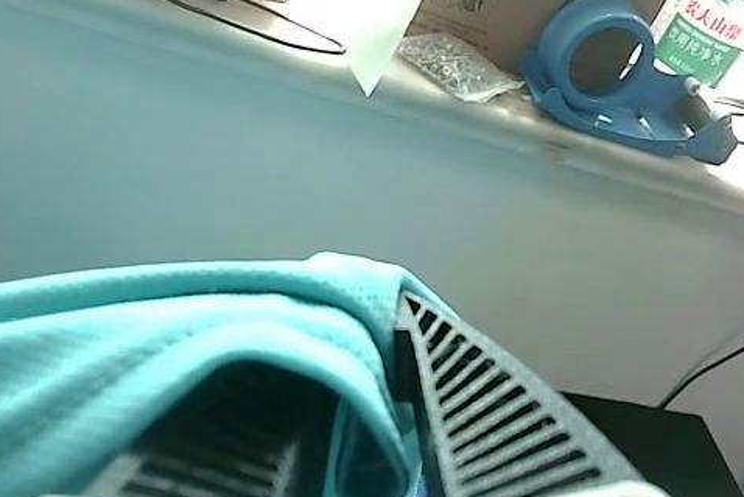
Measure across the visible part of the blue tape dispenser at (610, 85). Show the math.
True size ≈ 13.2 cm
Opposite edges: (551, 18), (672, 155)
Size in the image = √((672 − 551)² + (155 − 18)²) = 183 px
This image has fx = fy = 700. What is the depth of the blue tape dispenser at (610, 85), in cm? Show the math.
Depth = focal length × true size / size in the image = 700 × 13.2 / 183 = 50.5 cm
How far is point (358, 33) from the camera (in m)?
0.454
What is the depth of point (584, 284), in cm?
57.8
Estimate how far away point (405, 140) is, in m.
0.495
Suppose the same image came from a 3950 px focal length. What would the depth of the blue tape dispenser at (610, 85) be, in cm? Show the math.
Depth = focal length × true size / size in the image = 3950 × 13.2 / 183 = 284.9 cm
